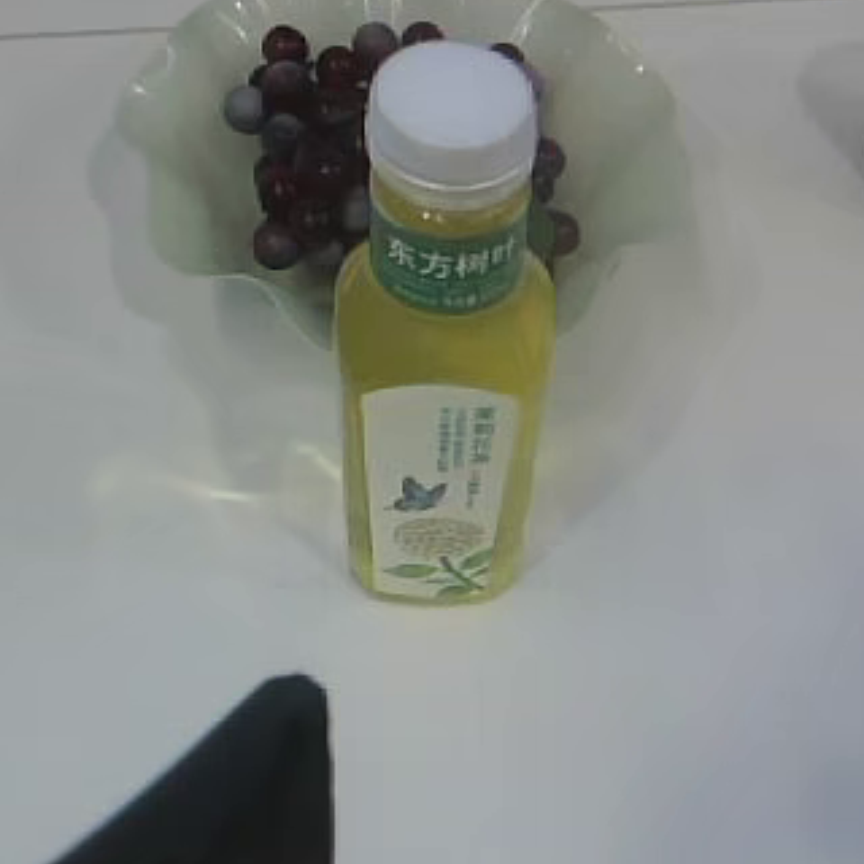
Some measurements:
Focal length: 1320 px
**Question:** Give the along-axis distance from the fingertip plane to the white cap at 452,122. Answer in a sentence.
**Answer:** Along the tool axis, the white cap at 452,122 sits beyond the tool tip by 8.3 inches.

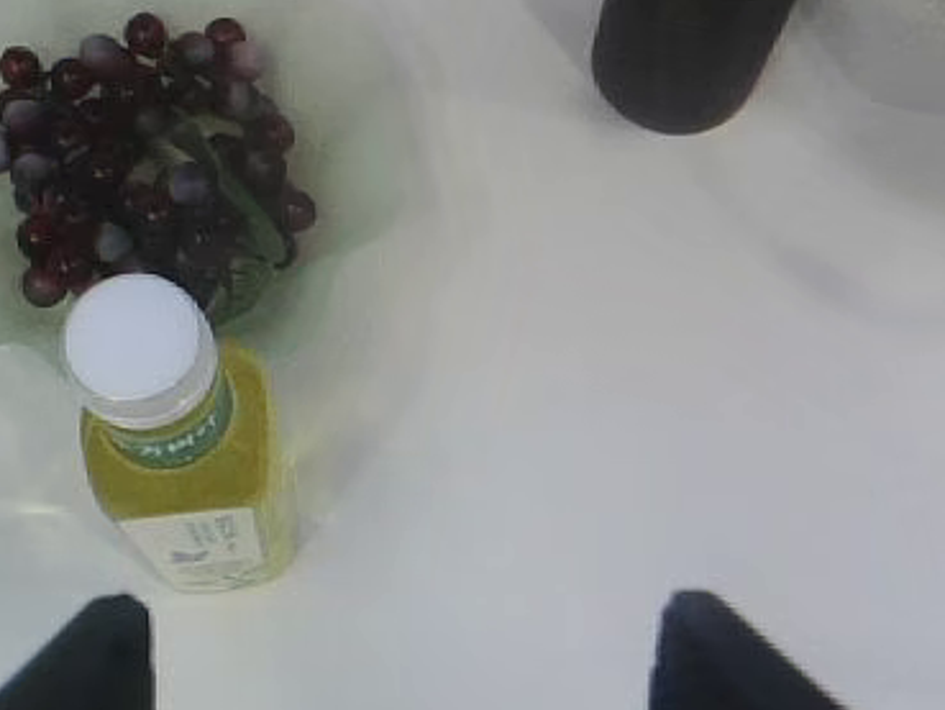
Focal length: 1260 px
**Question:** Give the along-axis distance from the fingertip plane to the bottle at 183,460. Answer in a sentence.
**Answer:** Along the tool axis, the bottle at 183,460 sits beyond the tool tip by 9.5 inches.

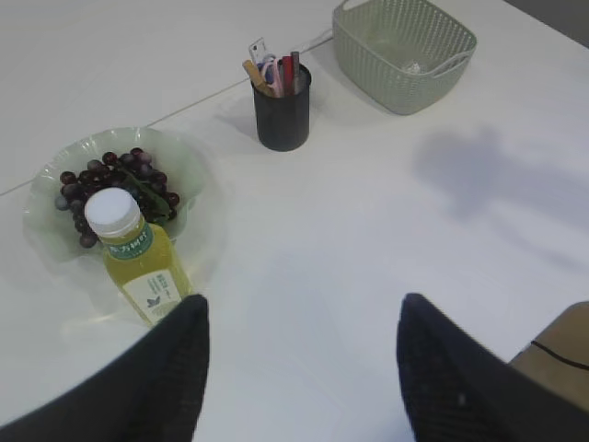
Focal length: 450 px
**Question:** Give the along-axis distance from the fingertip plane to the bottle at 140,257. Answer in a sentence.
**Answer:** Along the tool axis, the bottle at 140,257 sits beyond the tool tip by 10.6 inches.

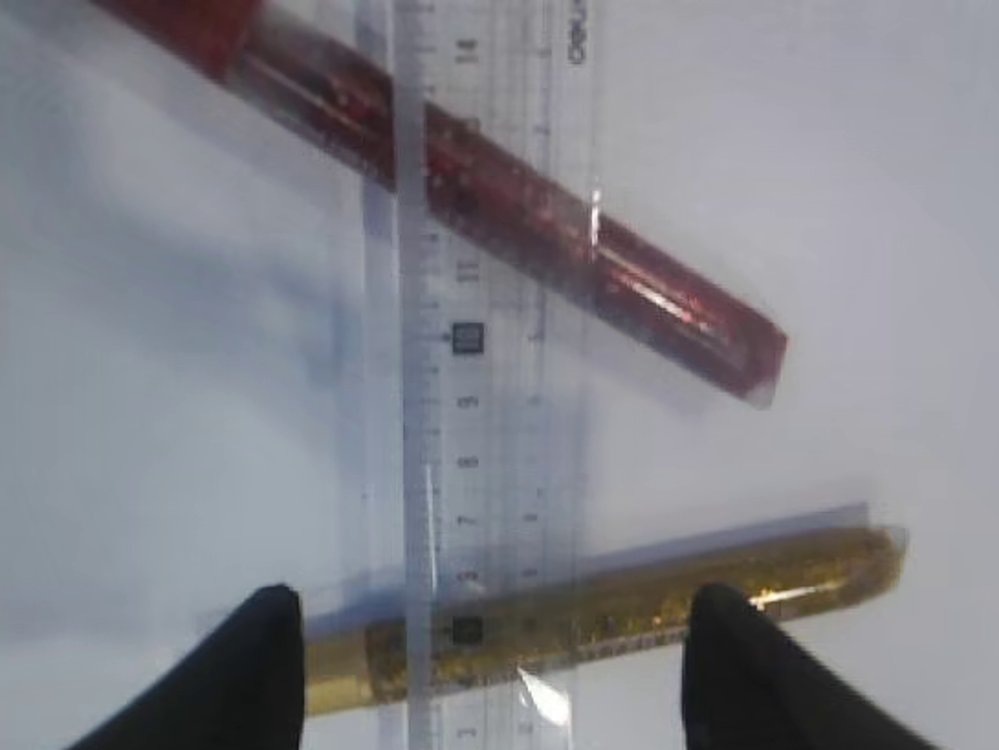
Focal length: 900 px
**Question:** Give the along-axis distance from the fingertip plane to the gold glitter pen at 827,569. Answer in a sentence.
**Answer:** Along the tool axis, the gold glitter pen at 827,569 sits beyond the tool tip by 1.4 inches.

